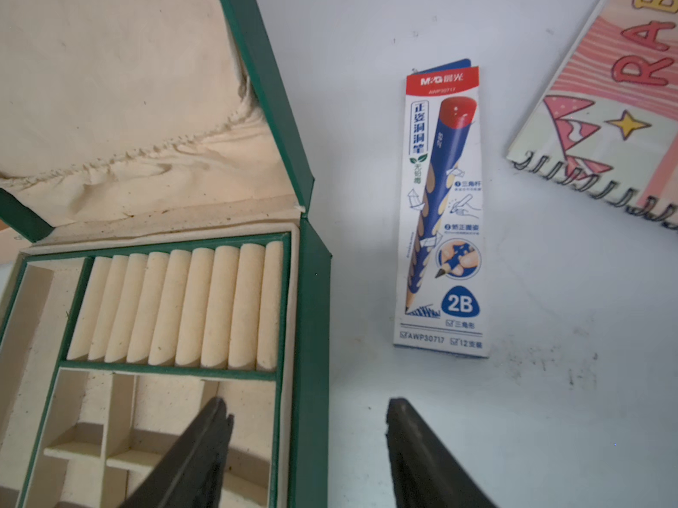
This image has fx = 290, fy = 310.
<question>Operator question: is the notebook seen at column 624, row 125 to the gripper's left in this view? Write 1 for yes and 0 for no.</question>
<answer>0</answer>
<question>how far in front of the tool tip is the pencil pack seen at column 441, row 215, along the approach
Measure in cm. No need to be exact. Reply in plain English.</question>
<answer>Estimated 11 centimeters.</answer>
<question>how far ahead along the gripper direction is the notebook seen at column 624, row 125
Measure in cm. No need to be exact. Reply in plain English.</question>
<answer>Looks like 12 centimeters.</answer>
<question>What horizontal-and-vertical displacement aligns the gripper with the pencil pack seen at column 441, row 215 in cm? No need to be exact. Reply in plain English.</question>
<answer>8 centimeters to the right and 2 centimeters up, then it's aligned.</answer>
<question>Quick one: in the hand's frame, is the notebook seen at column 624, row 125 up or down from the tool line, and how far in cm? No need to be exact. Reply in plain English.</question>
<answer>7 centimeters up.</answer>
